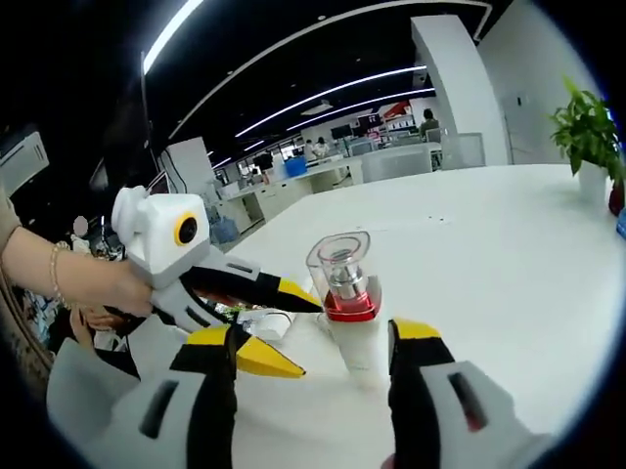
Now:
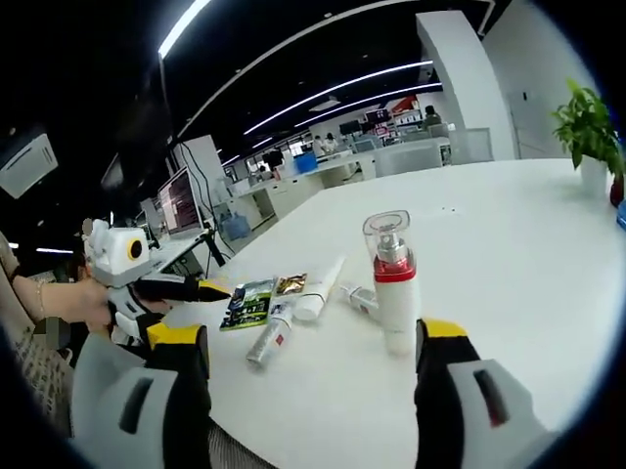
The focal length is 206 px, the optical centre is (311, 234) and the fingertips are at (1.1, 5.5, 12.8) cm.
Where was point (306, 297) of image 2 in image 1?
[272, 316]
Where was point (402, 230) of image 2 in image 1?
[360, 258]
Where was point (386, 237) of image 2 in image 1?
[337, 270]
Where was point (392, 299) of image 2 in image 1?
[353, 338]
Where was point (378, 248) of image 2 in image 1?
[329, 282]
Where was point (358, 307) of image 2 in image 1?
[326, 329]
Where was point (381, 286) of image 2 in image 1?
[338, 325]
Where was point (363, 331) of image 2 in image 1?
[330, 358]
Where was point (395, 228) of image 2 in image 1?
[351, 256]
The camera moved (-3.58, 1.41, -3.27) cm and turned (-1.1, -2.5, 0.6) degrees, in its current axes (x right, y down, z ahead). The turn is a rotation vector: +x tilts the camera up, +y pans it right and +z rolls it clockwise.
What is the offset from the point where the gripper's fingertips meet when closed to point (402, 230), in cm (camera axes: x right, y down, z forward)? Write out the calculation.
Match in image 1: (360, 258)
Lens distortion: too large to triangulate
Depth ~ 14.6 cm
Right of the camera ~ 6.9 cm
Down from the camera ~ -0.3 cm
Offset = (right, down, depth) - fingertips = (6.9, -0.3, 14.6) - (1.1, 5.5, 12.8) = (5.8, -5.8, 1.8) cm
Between the fingers? no
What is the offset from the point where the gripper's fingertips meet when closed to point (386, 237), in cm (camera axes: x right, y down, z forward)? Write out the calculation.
Match in image 1: (337, 270)
Lens distortion: too large to triangulate
Depth ~ 15.2 cm
Right of the camera ~ 5.9 cm
Down from the camera ~ 0.3 cm
Offset = (right, down, depth) - fingertips = (5.9, 0.3, 15.2) - (1.1, 5.5, 12.8) = (4.8, -5.2, 2.4) cm
Between the fingers? no
